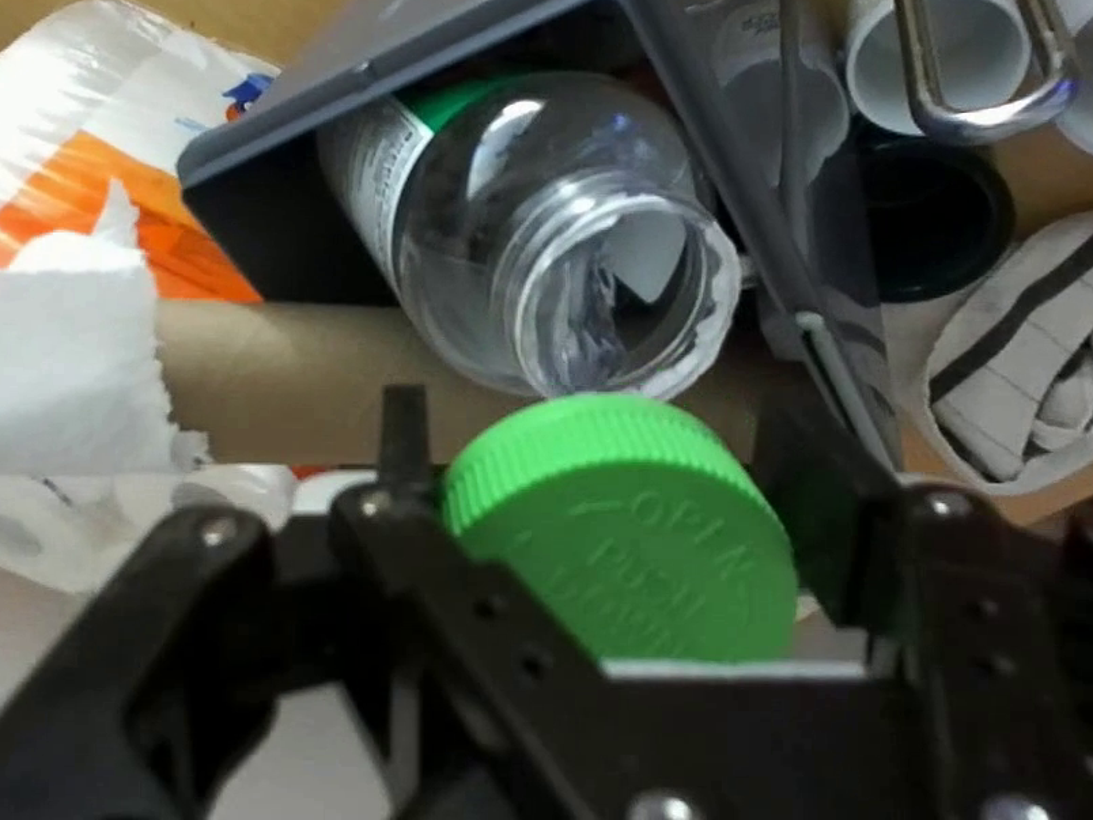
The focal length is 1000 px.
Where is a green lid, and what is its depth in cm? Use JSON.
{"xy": [631, 550], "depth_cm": 14.1}
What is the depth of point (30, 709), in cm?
8.8
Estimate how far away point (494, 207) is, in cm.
22.3
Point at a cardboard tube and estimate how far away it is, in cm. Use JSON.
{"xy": [279, 380], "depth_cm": 25.5}
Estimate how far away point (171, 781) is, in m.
0.092
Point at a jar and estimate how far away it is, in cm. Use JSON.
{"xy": [536, 229], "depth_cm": 21.3}
